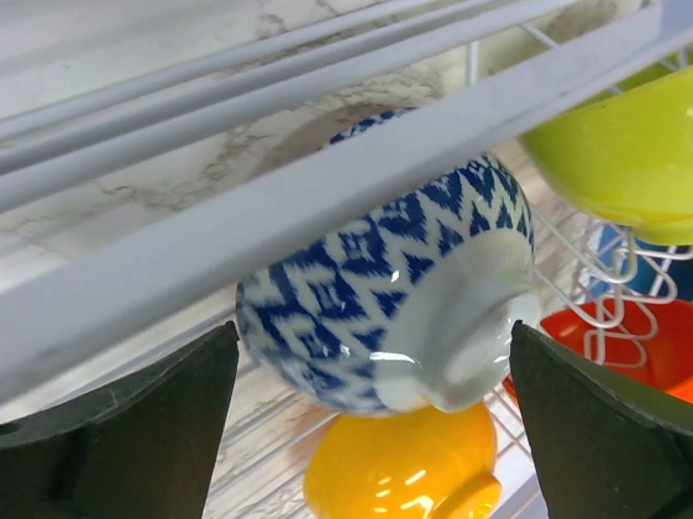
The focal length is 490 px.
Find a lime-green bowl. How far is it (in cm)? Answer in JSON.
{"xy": [670, 158], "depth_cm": 13.7}
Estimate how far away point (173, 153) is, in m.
0.143
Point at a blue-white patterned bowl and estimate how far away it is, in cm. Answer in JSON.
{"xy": [387, 318], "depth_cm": 12.4}
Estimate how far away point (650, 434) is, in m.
0.073
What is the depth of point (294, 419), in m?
0.246
